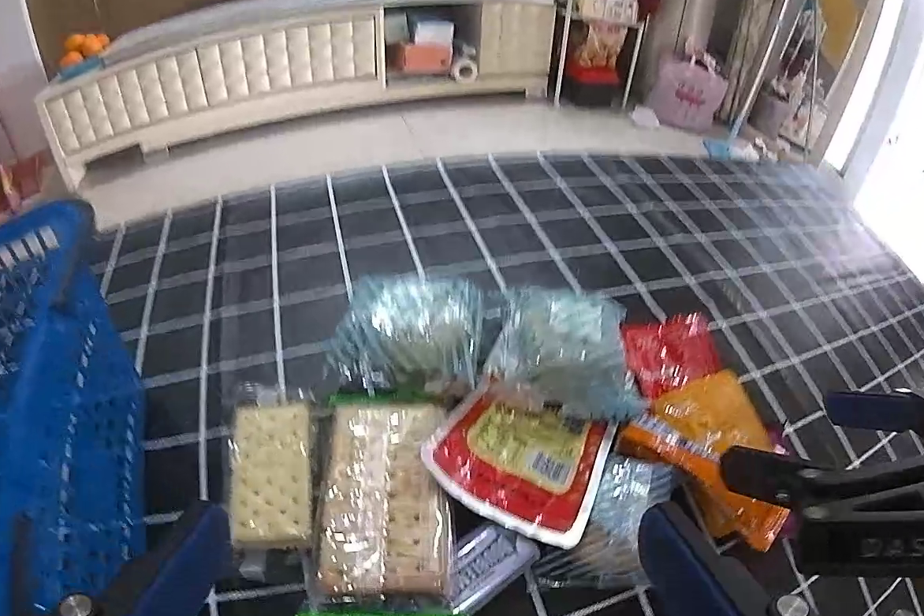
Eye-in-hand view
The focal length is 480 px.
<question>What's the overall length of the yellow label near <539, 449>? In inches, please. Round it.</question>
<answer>2</answer>
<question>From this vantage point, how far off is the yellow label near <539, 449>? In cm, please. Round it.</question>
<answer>24</answer>
